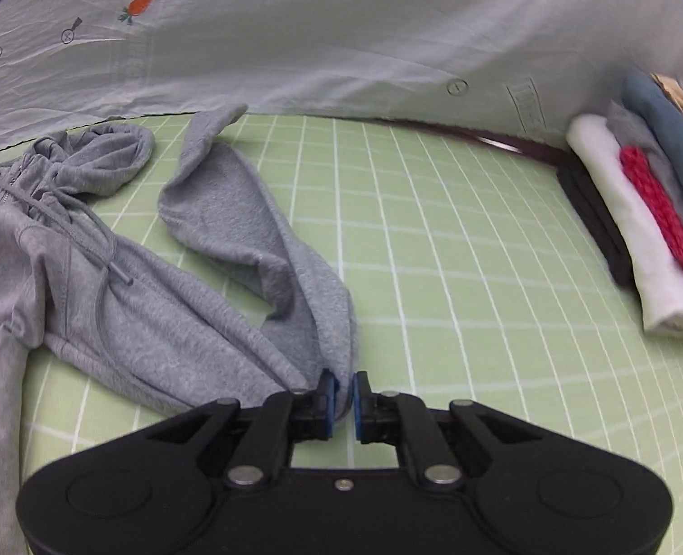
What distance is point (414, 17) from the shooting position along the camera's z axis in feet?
1.043

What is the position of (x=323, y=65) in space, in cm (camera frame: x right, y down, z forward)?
(-2.5, -27.7, 37.8)

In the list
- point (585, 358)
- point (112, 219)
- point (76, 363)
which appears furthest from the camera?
point (112, 219)

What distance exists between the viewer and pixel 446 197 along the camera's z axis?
0.333 m

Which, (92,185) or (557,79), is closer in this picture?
(92,185)

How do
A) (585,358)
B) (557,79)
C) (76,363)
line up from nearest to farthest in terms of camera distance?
(76,363)
(585,358)
(557,79)

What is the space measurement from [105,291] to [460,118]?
445 millimetres

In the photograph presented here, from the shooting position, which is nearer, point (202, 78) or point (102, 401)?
point (102, 401)

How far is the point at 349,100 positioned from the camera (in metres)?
0.401

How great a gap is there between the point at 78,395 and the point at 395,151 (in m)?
0.396

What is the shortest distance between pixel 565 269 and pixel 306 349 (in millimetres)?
276

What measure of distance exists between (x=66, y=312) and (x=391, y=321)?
210 millimetres

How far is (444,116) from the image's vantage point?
15.88 inches

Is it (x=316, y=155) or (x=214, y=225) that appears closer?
(x=214, y=225)

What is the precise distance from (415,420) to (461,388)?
130 millimetres

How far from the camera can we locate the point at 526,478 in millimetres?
48

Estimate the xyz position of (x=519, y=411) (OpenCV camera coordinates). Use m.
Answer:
(0.115, 0.084, 0.182)

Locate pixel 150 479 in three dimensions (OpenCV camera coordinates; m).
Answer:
(-0.036, 0.037, 0.047)

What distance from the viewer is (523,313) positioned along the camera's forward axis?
0.239m

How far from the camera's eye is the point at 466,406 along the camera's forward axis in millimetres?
84

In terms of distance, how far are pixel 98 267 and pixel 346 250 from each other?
18.1cm

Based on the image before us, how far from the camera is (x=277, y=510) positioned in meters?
0.045

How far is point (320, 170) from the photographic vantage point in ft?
1.096
